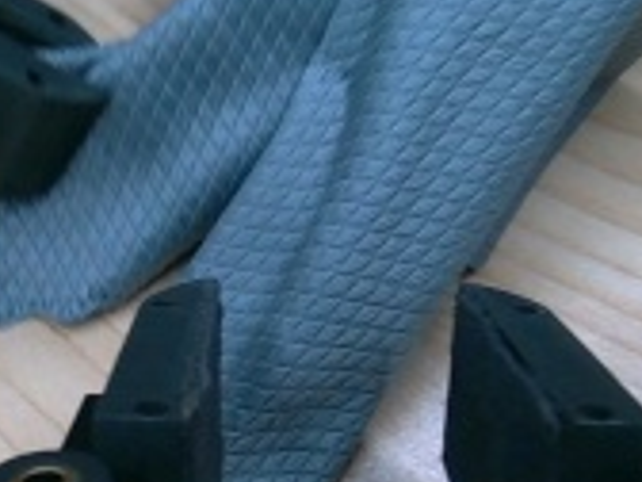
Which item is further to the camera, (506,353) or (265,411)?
(265,411)

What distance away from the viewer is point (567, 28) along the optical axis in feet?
0.364

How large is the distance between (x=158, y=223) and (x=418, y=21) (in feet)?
0.172

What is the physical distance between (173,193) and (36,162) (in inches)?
0.88

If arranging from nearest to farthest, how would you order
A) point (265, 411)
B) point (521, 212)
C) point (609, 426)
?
point (609, 426)
point (265, 411)
point (521, 212)

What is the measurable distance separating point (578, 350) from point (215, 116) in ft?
0.250

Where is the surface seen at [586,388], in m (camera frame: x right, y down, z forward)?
(0.024, 0.013, 0.075)

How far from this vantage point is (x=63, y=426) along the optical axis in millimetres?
128

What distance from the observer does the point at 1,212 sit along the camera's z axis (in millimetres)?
139

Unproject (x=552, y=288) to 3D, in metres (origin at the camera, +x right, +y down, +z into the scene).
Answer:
(0.038, 0.008, 0.141)

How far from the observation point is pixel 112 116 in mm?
136

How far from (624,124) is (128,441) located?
0.413 ft

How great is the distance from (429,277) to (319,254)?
14 millimetres

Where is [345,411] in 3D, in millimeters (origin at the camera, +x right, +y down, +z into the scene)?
(3, 22, 107)

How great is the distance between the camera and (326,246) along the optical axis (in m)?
0.106

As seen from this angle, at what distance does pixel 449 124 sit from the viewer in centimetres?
10.7

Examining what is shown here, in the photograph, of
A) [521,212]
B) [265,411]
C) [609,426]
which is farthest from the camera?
[521,212]

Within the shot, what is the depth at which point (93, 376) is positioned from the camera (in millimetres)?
133

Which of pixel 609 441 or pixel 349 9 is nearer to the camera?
pixel 609 441

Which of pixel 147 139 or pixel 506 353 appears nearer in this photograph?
pixel 506 353

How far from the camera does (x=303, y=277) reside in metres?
0.106

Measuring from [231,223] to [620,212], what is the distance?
0.070 meters

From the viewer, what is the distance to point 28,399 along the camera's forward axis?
0.131 metres
